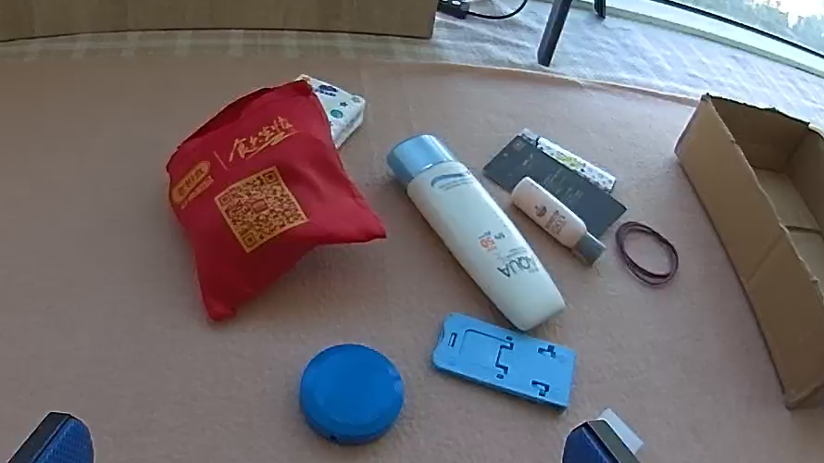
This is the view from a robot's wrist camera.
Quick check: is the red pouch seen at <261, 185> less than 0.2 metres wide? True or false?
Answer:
true
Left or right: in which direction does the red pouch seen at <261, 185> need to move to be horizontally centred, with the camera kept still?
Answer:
right
